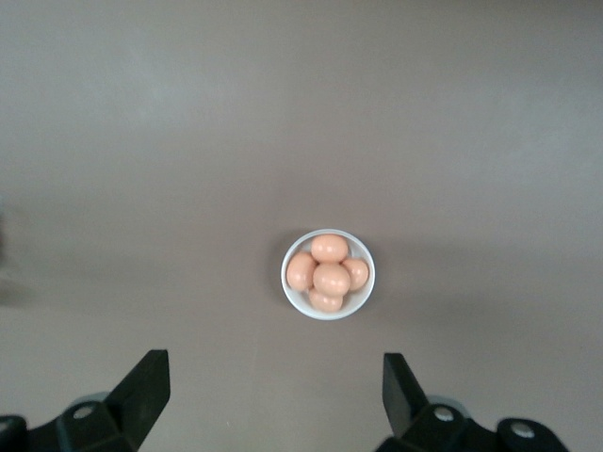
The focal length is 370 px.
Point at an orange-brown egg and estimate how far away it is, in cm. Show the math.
Position in the image: (302, 264)
Edges: (296, 289), (304, 251)
Size in the image = √((304 − 296)² + (289 − 251)²) = 39 px
Actual size ≈ 4.9 cm
Distance = focal length × actual size / size in the image = 370 × 4.9 / 39 = 46.5 cm
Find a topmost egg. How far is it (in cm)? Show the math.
Position in the image: (330, 247)
Edges: (311, 248), (348, 248)
Size in the image = 348 − 311 = 37 px
Actual size ≈ 4.7 cm
Distance = focal length × actual size / size in the image = 370 × 4.7 / 37 = 47.0 cm
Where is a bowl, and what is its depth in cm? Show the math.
Position in the image: (354, 298)
Edges: (281, 274), (374, 274)
Size in the image = 374 − 281 = 93 px
Actual size ≈ 12.0 cm
Distance = focal length × actual size / size in the image = 370 × 12.0 / 93 = 47.7 cm
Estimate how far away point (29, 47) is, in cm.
46.0
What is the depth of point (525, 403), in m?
0.552
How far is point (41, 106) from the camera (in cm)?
47.4
